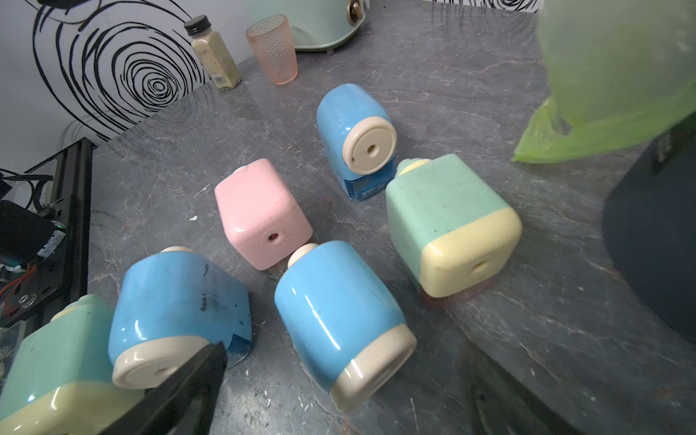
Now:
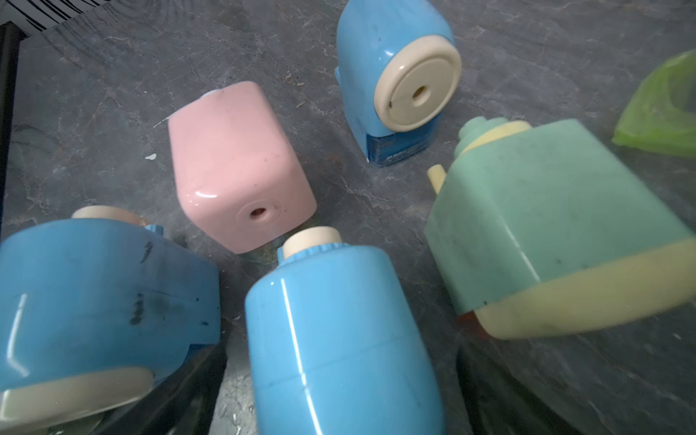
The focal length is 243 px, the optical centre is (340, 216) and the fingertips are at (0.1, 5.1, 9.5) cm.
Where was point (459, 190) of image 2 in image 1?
[391, 204]
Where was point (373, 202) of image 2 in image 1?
[356, 226]
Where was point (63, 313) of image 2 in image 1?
[165, 302]
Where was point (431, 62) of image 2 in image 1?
[373, 131]
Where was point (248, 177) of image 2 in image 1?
[266, 214]
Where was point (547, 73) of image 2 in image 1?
[476, 117]
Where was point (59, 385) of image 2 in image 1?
[166, 340]
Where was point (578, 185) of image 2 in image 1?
[448, 190]
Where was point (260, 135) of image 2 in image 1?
[271, 188]
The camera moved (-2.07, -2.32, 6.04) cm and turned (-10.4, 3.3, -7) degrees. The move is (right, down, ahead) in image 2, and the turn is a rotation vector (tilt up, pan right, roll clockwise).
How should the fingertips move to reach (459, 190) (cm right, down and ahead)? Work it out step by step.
Match in image 1: (391, 204)
Lens distortion: small
Without the rotation = (391, 204) rotated by (10.4, -3.3, 7) degrees = (381, 165)
Shift in x = 381 - 459 = -78 px
Pixels from centre = 381 - 340 = 41 px
Depth = (focal length * move right - pixels from centre * move ahead) / shift = (243 * (-2.07) - 41 * 6.04) / (-78) = (-503.01 - 247.64) / (-78) = -750.65 / (-78) = 9.6 cm
Right of the camera = (x - centre x) * depth / focal length = (459 - 340) * 9.6 / 243 = 4.7 cm
Down from the camera = (y - centre y) * depth / focal length = (190 - 216) * 9.6 / 243 = -1.0 cm
From the fingertips = (right, down, depth) - fingertips = (4.7, -1.0, 9.6) - (0.1, 5.1, 9.5) = (4.6, -6.1, 0.1) cm
Between the fingers? no
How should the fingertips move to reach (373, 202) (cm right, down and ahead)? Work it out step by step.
Match in image 1: (356, 226)
Lens distortion: small
Without the rotation = (356, 226) rotated by (10.4, -3.3, 7) degrees = (343, 183)
Shift in x = 343 - 373 = -30 px
Pixels from centre = 343 - 340 = 3 px
Depth = (focal length * move right - pixels from centre * move ahead) / shift = (243 * (-2.07) - 3 * 6.04) / (-30) = (-503.01 - 18.12) / (-30) = -521.13 / (-30) = 17.4 cm
Right of the camera = (x - centre x) * depth / focal length = (373 - 340) * 17.4 / 243 = 2.4 cm
Down from the camera = (y - centre y) * depth / focal length = (202 - 216) * 17.4 / 243 = -1.0 cm
From the fingertips = (right, down, depth) - fingertips = (2.4, -1.0, 17.4) - (0.1, 5.1, 9.5) = (2.3, -6.1, 7.9) cm
Between the fingers? no
